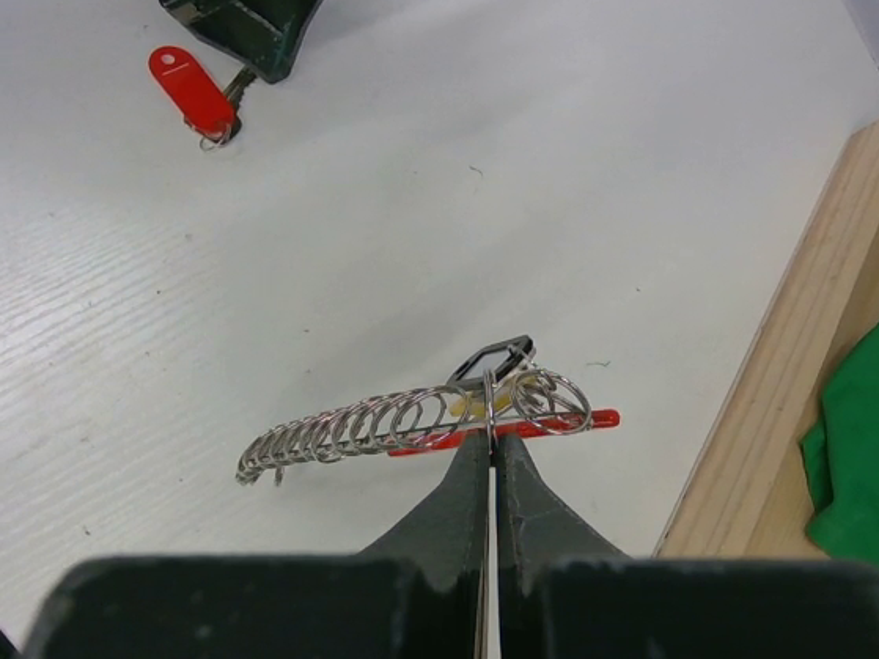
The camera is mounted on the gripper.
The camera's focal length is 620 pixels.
I need the length of the red tag at (208,112). In millimeters, please.

51 mm

What's the depth to the red tag at (208,112), in millimeters?

296 mm

Teleop here, how wide is the red tag at (208,112) so I can set the jaws, in millimeters?

21 mm

